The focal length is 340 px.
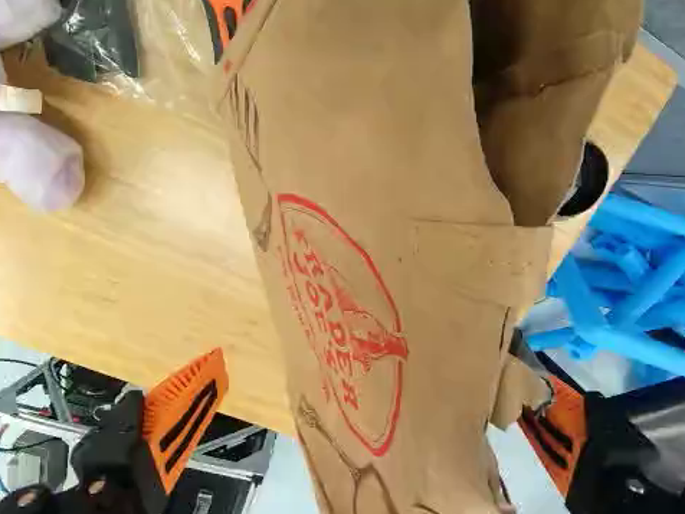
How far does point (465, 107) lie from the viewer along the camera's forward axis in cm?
7.9

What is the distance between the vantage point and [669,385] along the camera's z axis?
815 mm

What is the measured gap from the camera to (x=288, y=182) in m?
0.186

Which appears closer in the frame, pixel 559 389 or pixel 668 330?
pixel 559 389

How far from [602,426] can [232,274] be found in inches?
15.07

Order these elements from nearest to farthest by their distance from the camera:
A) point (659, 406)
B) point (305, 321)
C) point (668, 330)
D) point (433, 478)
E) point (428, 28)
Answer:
1. point (428, 28)
2. point (433, 478)
3. point (305, 321)
4. point (659, 406)
5. point (668, 330)

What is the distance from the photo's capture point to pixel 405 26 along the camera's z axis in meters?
0.082

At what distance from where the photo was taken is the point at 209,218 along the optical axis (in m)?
0.403

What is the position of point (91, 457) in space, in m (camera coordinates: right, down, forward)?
(-0.079, 0.063, 0.107)

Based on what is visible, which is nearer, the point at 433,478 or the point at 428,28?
the point at 428,28

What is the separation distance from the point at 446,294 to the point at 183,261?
378mm

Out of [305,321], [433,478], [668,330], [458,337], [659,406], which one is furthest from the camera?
[668,330]

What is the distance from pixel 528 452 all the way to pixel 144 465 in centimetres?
170.2

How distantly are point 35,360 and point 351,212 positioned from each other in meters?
1.575

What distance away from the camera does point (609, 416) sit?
0.113 m

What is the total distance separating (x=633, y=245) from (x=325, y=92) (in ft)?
3.998

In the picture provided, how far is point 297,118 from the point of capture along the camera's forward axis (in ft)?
0.458

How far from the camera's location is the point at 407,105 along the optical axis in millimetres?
92

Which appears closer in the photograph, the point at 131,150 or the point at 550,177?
the point at 550,177

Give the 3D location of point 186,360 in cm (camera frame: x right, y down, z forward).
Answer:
(-19.7, 13.3, 43.7)

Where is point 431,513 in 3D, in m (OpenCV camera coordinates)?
(0.039, 0.112, 0.139)

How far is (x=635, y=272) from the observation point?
92.4 centimetres

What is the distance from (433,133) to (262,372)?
0.419 metres
